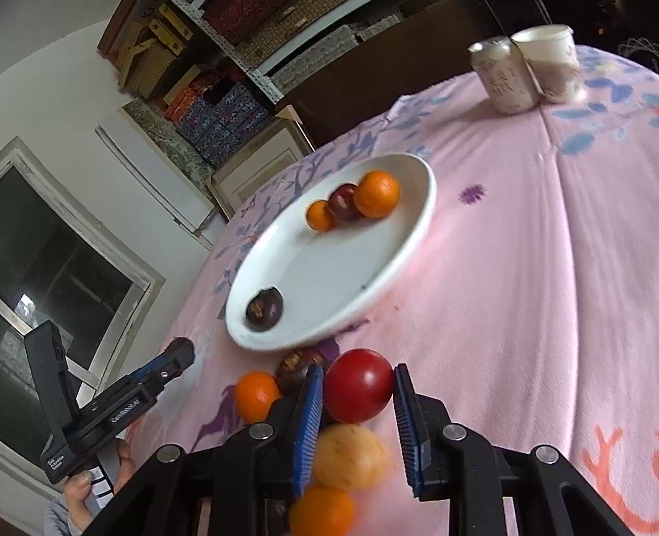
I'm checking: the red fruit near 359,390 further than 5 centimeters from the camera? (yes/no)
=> Yes.
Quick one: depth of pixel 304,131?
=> About 118.6 centimeters.
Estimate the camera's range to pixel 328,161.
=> About 54.4 centimeters.
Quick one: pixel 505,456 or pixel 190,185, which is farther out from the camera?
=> Pixel 190,185.
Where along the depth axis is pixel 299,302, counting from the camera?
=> About 29.8 centimeters.
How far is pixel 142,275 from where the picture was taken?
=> About 132.5 centimeters.
